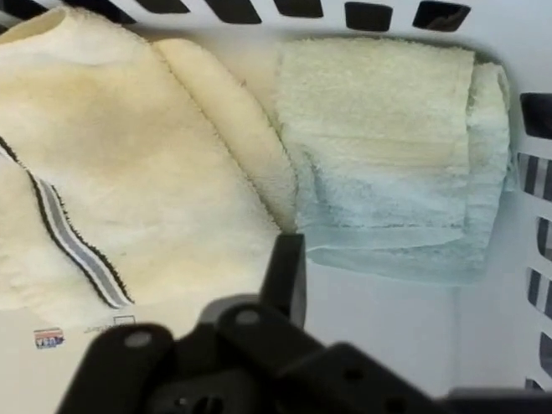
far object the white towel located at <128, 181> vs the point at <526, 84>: white towel located at <128, 181>
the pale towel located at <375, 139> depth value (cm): 32
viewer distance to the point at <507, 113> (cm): 30
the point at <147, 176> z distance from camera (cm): 32
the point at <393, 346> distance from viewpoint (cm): 37
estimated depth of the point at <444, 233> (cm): 34
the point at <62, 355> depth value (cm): 39
